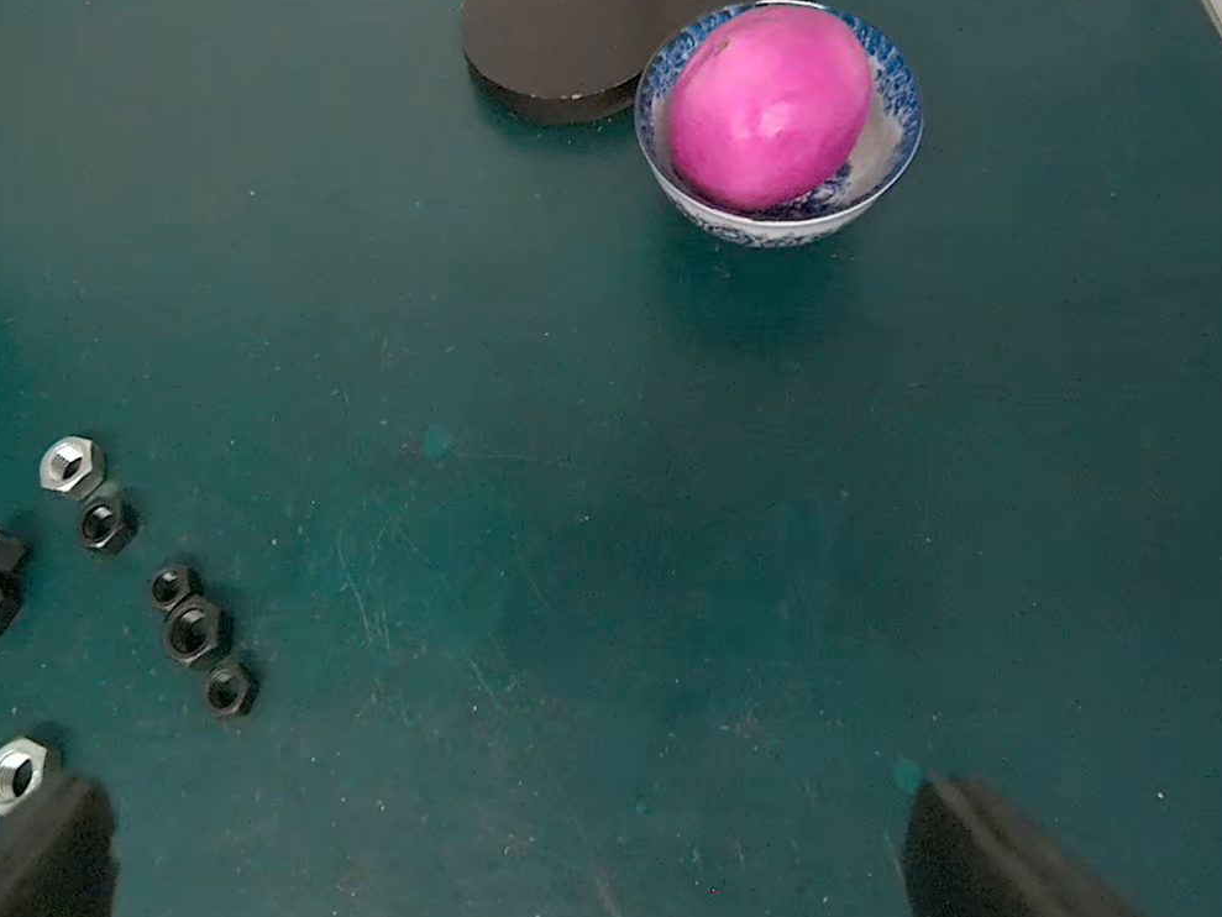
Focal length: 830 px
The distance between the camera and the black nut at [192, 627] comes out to 13 inches.
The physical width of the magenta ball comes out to 3 inches.
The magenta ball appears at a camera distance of 13 inches.
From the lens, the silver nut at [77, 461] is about 15 inches away.
